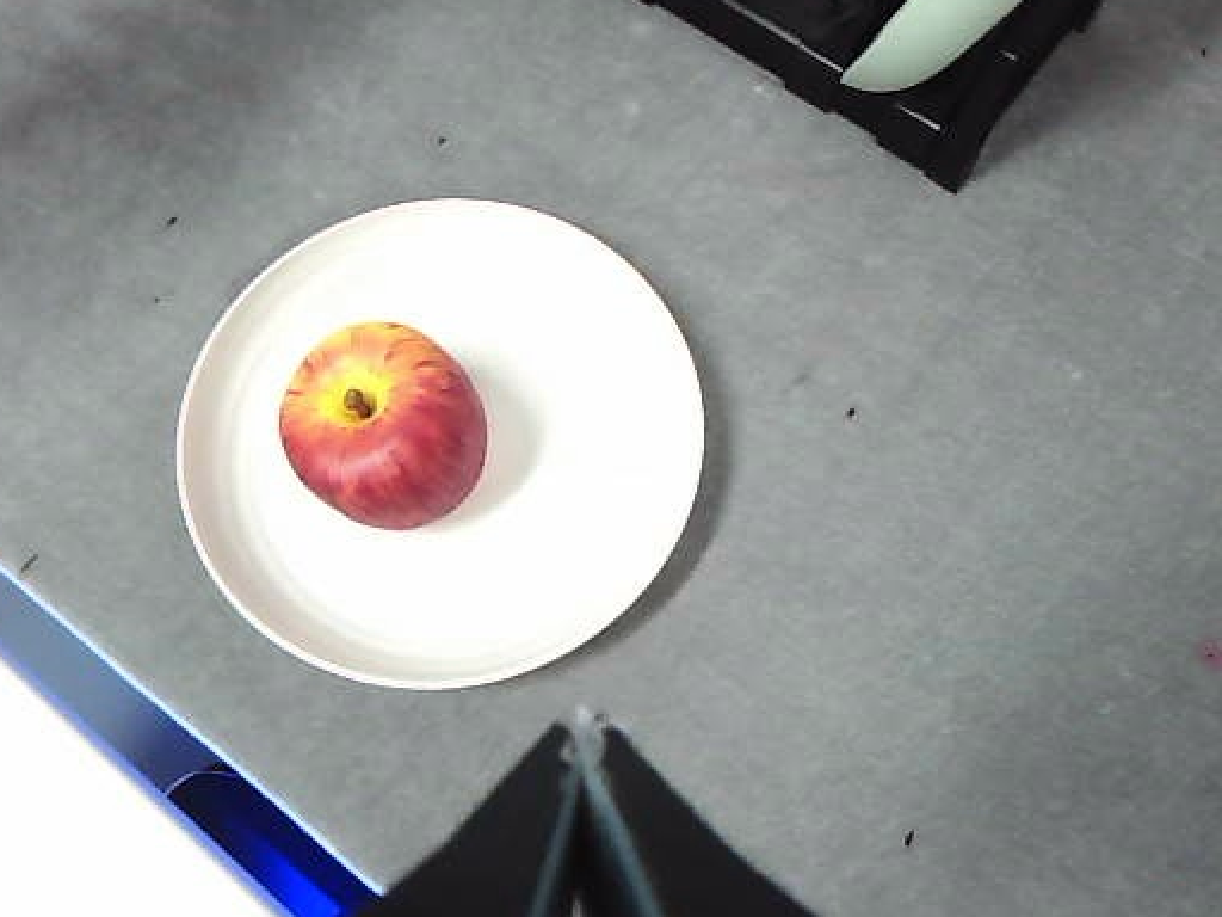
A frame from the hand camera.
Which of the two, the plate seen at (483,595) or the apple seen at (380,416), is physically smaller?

The apple.

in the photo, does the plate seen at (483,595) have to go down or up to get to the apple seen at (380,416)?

Up.

